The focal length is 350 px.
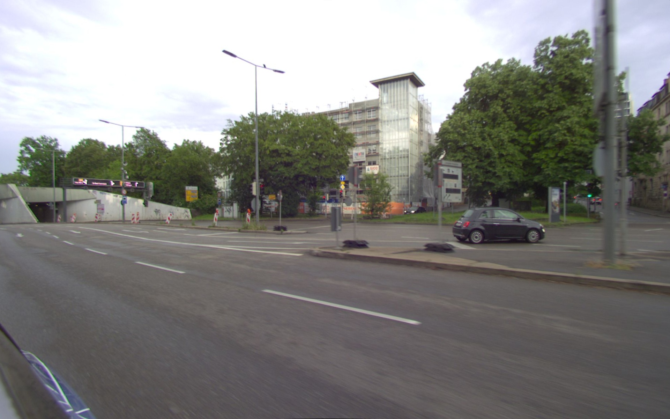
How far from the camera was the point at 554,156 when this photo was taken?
104 feet

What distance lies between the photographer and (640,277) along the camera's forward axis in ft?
20.0

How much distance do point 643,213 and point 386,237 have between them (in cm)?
5402

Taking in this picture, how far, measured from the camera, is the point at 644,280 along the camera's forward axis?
589 cm

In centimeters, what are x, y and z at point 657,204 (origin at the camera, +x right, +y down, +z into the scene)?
(4987, -51, 5304)

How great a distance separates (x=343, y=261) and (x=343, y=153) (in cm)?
4112

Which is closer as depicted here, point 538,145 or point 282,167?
point 538,145

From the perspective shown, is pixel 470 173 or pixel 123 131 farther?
pixel 123 131

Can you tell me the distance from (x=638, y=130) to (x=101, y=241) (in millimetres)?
42815

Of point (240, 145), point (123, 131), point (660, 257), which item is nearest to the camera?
point (660, 257)

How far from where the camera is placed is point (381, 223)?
3101 cm

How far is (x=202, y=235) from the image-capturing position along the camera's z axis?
22.5 m

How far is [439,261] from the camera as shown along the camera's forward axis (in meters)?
8.32

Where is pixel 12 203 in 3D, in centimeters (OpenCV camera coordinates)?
(-6123, -90, 6705)

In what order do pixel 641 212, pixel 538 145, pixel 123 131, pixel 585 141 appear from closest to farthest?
pixel 585 141 → pixel 538 145 → pixel 123 131 → pixel 641 212

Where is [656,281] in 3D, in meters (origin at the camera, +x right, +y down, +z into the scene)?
(5.39, 1.18, 5.74)

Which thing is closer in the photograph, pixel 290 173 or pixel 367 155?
pixel 290 173

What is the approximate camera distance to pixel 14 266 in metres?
10.2

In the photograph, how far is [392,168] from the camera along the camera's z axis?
60.6 meters

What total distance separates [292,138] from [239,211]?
13687 millimetres

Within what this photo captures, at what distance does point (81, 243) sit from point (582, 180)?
120 feet

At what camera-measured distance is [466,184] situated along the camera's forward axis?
34.0 meters

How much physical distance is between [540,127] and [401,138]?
2770 cm
